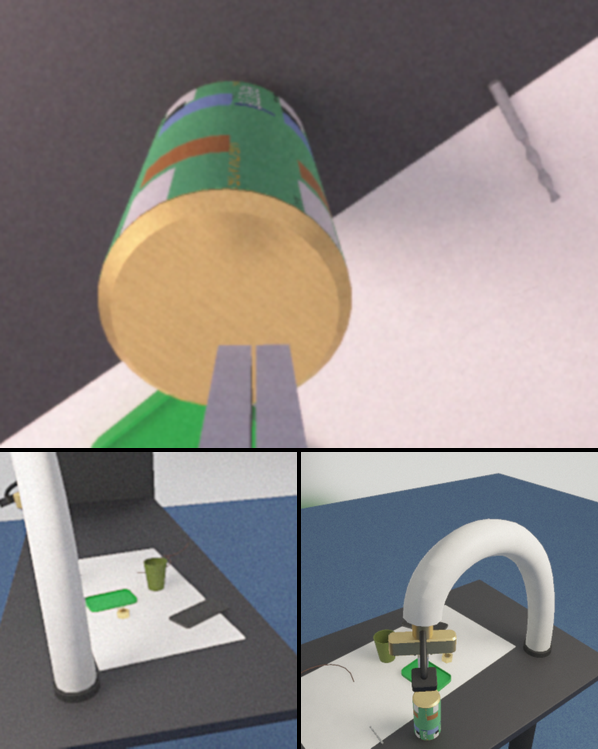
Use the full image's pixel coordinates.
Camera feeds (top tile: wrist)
Lining up the fingers on the can means moving them 0.7 cm to the left and 1.2 cm up.
The drill bit is at a depth of 26.4 cm.
With the gripper as reference, the drill bit sits to the right.
Projected onto the approach axis, the distance from the fingertips to the can comes to 3.0 cm.
